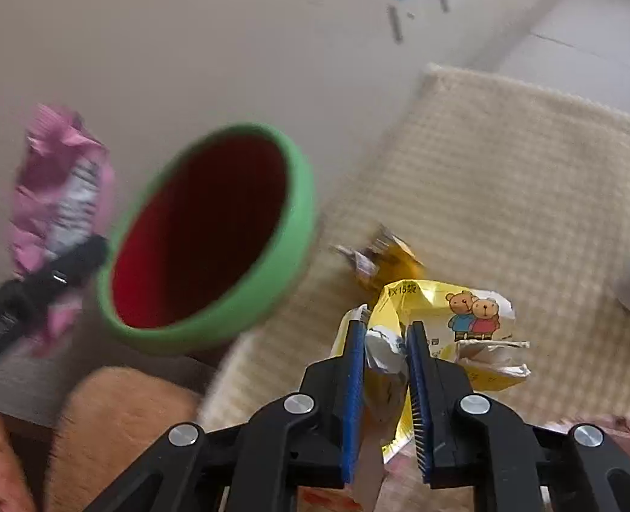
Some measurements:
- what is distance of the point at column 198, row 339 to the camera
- It's about 266 mm away.
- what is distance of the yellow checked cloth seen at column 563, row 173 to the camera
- It's about 242 mm away.
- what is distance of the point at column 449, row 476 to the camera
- It's about 60 mm away.
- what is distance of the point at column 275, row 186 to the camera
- It's about 429 mm away.
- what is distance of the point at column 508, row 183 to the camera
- It's about 257 mm away.
